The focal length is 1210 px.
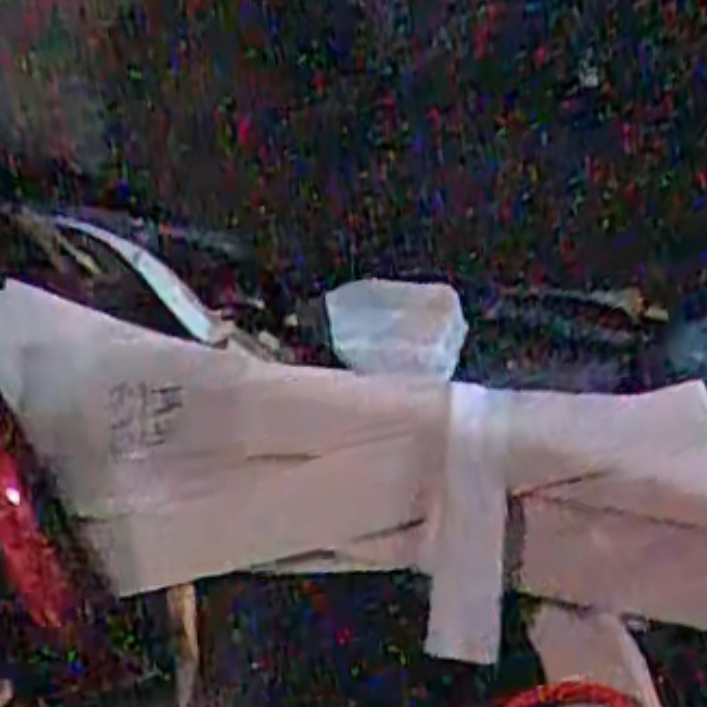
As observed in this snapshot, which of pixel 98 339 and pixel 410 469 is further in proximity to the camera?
pixel 98 339

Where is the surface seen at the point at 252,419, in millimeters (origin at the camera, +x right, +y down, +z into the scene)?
(-59, 39, 710)

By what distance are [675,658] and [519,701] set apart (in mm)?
87

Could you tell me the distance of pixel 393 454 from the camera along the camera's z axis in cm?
69.5

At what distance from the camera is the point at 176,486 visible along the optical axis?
690 mm

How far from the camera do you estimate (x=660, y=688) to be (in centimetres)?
61.7

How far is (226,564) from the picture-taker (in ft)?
2.167

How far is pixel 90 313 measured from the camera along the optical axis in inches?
29.39

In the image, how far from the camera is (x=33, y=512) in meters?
0.651

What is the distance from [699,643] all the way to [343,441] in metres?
0.227

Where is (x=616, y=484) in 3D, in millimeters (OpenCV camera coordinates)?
(151, 75, 687)

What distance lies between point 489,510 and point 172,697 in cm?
20.2

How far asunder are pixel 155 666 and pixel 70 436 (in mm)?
149

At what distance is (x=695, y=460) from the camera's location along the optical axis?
69.7cm

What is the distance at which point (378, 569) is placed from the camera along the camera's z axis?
66.4cm

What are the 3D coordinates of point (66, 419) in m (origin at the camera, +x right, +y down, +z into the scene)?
(-0.165, 0.038, 0.705)

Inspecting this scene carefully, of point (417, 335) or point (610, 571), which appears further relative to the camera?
point (417, 335)

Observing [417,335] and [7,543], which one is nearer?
[7,543]

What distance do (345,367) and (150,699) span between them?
0.224 metres

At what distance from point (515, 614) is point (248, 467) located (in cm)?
17.2

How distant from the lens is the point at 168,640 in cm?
64.2
